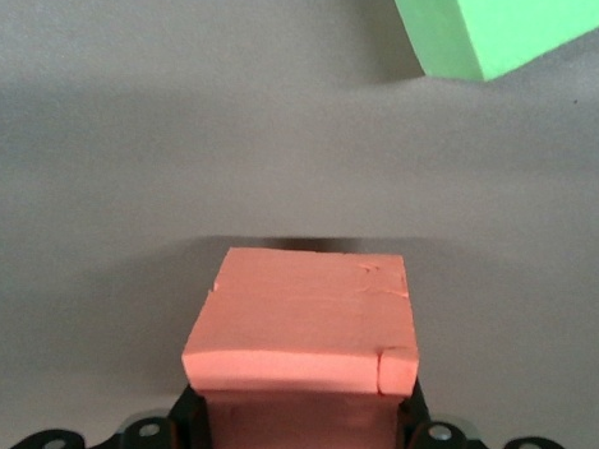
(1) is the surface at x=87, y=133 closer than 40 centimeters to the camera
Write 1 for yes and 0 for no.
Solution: 1
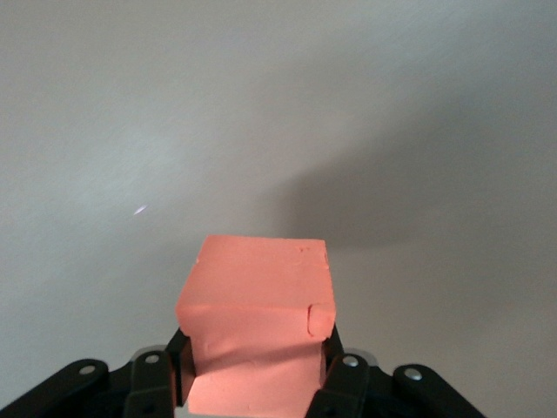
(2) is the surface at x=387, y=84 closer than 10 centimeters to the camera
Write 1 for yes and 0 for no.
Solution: 0
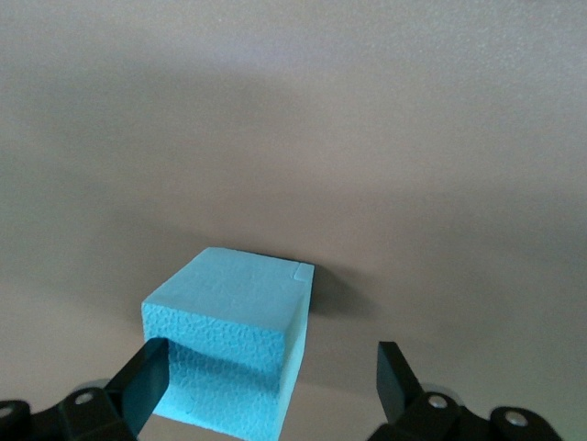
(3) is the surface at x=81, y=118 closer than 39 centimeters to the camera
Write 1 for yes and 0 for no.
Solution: 1
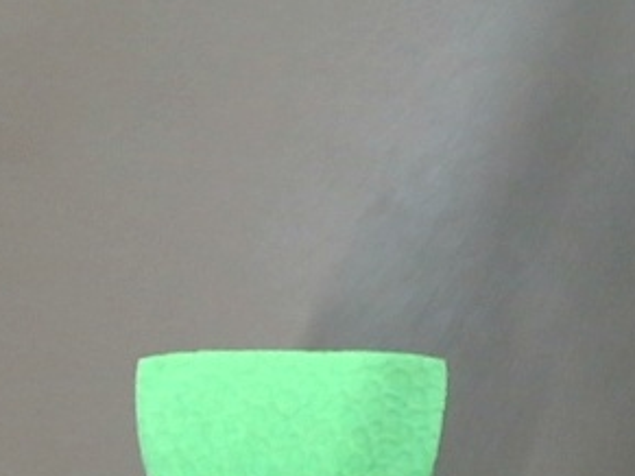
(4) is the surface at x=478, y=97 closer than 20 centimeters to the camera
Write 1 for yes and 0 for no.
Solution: 0
